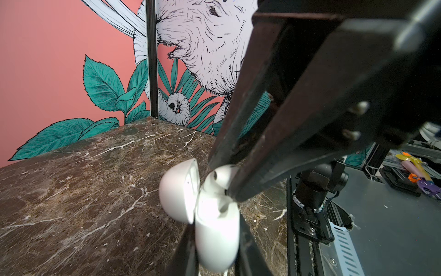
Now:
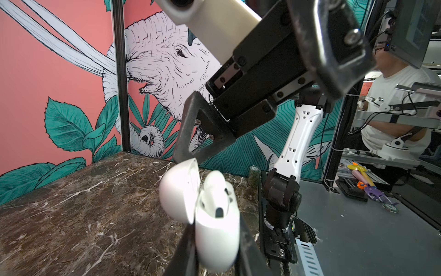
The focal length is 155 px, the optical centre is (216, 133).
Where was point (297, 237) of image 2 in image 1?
[330, 220]
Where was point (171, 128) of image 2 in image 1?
[197, 97]
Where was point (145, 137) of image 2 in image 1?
[172, 105]
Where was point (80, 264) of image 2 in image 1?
[116, 207]
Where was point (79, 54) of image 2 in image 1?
[111, 11]
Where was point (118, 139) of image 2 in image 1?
[147, 104]
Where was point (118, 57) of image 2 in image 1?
[148, 17]
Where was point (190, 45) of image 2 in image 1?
[225, 1]
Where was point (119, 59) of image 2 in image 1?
[149, 20]
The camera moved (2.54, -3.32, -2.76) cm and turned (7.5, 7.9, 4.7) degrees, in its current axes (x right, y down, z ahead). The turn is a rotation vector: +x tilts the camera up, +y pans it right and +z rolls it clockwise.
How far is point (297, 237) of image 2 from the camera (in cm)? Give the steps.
In image 1: (330, 220)
Lens distortion: small, but non-square pixels can throw off triangulation
Depth by eye ≈ 41.3 cm
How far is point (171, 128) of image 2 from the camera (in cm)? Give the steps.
In image 1: (197, 97)
Lens distortion: small
With the camera's turn undone = (197, 97) rotated by (-7.5, -7.9, -4.7) degrees = (173, 120)
Shift in y = 120 - 128 = -8 px, too small to triangulate
Depth by eye ≈ 81.5 cm
